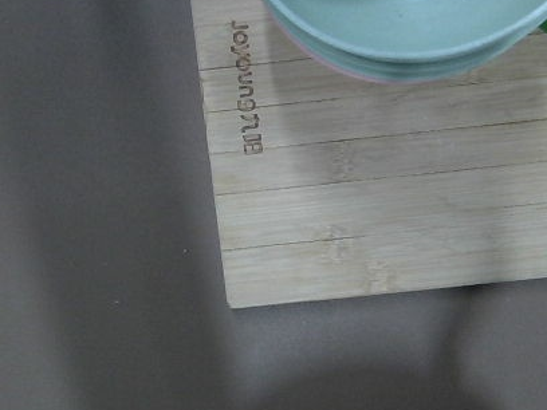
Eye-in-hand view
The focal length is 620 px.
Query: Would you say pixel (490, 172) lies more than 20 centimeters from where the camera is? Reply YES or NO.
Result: YES
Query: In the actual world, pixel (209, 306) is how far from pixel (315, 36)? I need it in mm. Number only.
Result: 194
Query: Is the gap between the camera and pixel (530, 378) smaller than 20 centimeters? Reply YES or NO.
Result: NO
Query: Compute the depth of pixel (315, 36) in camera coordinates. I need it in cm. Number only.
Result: 21.5
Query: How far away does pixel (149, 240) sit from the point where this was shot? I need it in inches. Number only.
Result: 14.0
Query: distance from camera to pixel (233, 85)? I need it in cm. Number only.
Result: 32.6
